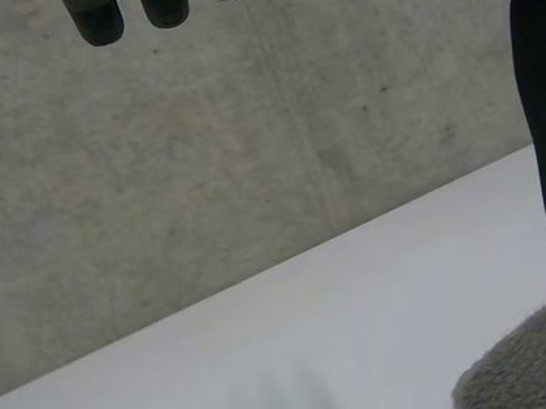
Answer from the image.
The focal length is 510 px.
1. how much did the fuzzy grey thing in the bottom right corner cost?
can't tell from a photo
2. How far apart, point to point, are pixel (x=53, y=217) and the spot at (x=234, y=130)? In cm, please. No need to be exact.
24
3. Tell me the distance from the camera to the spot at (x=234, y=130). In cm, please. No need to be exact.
68
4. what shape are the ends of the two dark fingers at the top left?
rounded tips
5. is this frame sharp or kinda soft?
It's fairly soft, with the surfaces looking a bit blurry.
